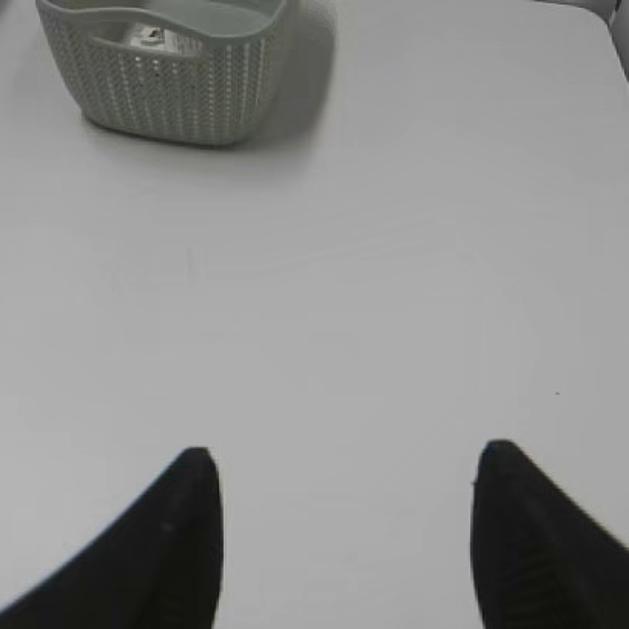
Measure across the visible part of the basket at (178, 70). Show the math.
Actual size ≈ 13.4 cm
Opposite edges: (60, 72), (281, 72)
Size in pixels = 281 − 60 = 221 px
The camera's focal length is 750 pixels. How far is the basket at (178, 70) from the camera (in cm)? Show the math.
Distance = focal length × actual size ÷ size in pixels = 750 × 13.4 ÷ 221 = 45.5 cm
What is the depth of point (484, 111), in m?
0.56
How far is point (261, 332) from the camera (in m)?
0.42
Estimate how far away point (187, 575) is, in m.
0.10
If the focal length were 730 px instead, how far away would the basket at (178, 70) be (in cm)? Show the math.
Distance = focal length × actual size ÷ size in pixels = 730 × 13.4 ÷ 221 = 44.3 cm
